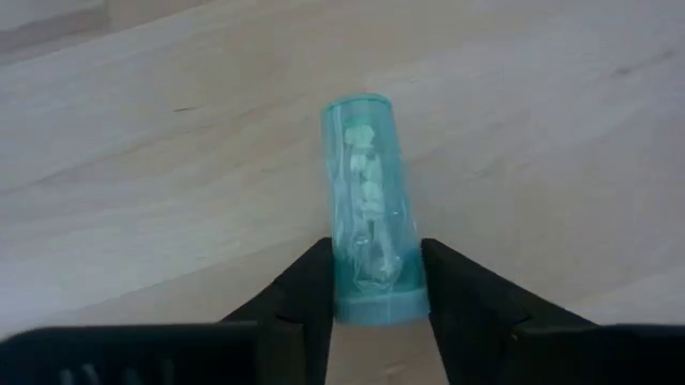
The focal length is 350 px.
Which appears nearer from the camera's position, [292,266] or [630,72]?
[292,266]

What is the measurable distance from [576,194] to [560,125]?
0.076 ft

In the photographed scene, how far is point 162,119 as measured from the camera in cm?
12.1

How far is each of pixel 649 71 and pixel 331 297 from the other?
0.129 metres

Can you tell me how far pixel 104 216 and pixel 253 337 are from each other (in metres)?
0.105

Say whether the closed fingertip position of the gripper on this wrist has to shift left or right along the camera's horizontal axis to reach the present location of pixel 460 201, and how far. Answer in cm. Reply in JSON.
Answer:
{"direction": "right", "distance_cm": 2.7}

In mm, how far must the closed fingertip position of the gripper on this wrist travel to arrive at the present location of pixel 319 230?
20

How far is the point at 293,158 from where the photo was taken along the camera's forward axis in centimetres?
11.6

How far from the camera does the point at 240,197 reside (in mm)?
115

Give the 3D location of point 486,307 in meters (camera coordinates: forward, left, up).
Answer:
(0.063, -0.026, -0.021)

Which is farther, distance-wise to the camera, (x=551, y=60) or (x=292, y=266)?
(x=551, y=60)

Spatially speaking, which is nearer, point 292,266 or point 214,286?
point 292,266

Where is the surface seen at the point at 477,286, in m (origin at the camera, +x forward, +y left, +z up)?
(0.071, -0.027, -0.019)

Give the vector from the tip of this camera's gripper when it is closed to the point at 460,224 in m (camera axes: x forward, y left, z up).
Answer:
(0.001, -0.027, 0.010)

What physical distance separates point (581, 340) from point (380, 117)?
7.6 cm

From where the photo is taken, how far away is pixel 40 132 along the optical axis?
4.81 inches

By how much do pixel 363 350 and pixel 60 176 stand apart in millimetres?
118

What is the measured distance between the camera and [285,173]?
116 mm

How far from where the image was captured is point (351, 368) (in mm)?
105

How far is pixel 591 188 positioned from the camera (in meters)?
0.111

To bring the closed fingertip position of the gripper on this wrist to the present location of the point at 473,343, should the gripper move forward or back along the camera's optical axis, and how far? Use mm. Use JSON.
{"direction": "back", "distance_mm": 41}

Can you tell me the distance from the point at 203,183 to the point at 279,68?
4.8 centimetres

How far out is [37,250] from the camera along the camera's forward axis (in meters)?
0.115

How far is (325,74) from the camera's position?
0.396ft

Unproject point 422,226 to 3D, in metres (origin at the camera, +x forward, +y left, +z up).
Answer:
(0.111, -0.025, -0.010)
